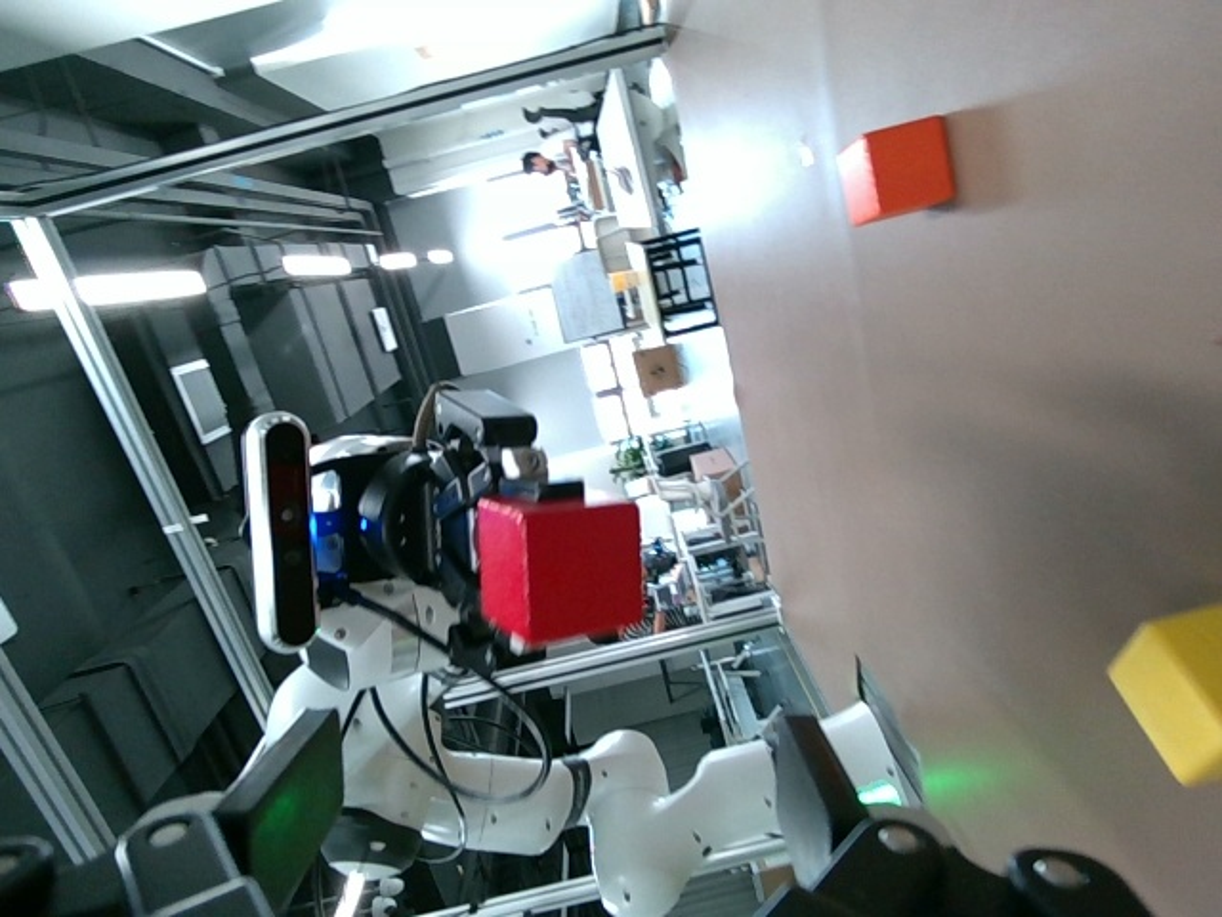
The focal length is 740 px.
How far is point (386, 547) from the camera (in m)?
0.336
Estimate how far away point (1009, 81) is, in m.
0.366
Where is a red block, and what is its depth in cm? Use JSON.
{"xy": [556, 568], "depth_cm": 25.1}
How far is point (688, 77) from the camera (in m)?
1.162
